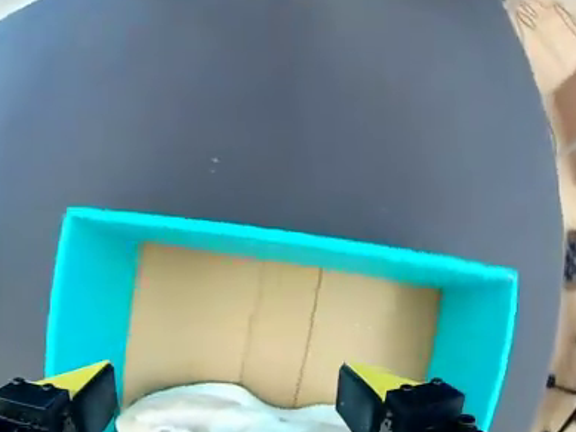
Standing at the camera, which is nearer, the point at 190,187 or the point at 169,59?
the point at 190,187

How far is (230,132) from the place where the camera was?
0.379 metres

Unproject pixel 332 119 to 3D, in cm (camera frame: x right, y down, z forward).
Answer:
(5.8, -12.1, 37.9)

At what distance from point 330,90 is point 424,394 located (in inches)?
14.98

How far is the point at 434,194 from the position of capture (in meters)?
0.354

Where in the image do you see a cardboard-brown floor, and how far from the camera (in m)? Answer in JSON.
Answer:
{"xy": [277, 321], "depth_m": 0.320}

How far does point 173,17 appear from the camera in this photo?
17.31 inches

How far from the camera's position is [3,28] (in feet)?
1.686

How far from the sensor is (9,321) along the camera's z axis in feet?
1.068

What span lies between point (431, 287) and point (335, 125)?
0.222 m

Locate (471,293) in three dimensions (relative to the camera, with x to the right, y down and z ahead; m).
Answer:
(0.179, 0.067, 0.257)

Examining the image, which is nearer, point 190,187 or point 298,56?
point 190,187

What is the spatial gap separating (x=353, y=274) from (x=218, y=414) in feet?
0.650

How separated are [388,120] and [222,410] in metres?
0.382

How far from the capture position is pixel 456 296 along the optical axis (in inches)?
11.27

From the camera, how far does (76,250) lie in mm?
222

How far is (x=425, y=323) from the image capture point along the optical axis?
0.317 m

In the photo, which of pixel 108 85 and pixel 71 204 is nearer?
pixel 71 204
